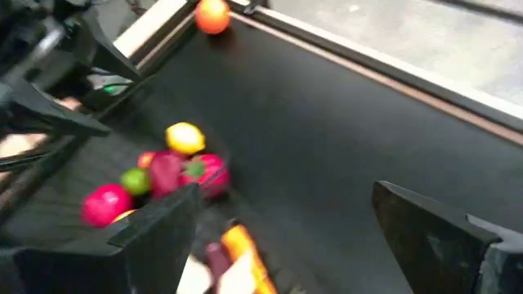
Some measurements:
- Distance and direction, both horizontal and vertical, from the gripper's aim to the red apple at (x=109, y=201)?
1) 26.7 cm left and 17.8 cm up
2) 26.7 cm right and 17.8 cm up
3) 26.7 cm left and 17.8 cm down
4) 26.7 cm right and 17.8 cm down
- 3)
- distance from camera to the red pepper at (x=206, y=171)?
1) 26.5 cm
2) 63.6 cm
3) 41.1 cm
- 3)
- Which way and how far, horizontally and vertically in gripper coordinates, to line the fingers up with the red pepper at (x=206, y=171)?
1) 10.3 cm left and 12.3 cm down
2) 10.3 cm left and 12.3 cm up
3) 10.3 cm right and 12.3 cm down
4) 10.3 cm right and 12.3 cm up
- 1)
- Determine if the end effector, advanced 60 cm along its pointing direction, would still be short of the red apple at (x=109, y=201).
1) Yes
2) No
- 2)
